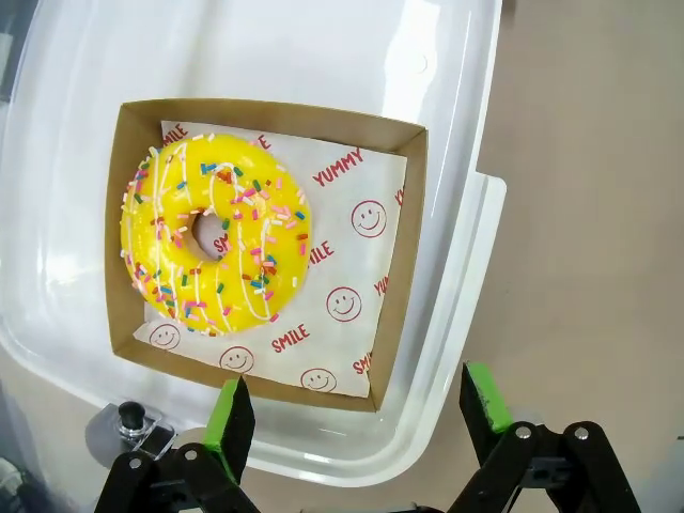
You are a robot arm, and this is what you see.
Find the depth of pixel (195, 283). I'd say 16.3 centimetres.
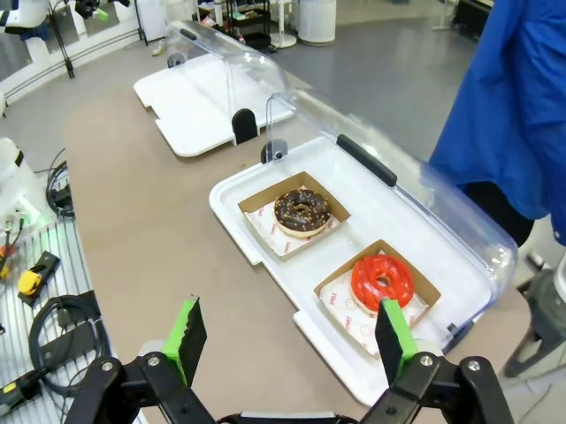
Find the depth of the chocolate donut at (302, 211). I'd say 52.2 centimetres.
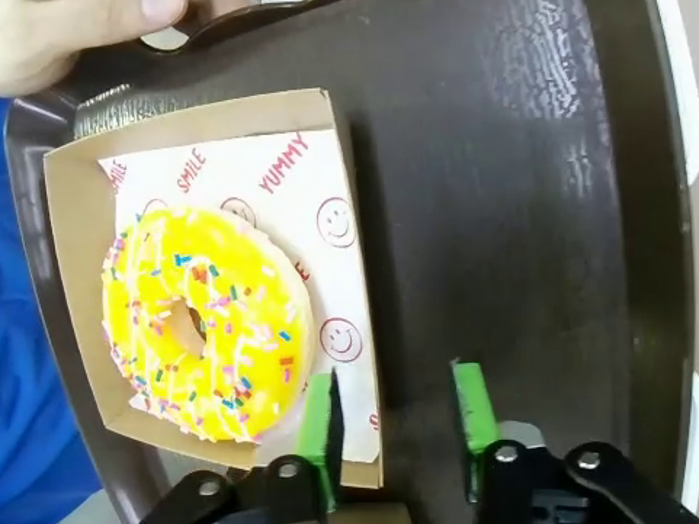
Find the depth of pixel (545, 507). I'd say 9.6 centimetres.
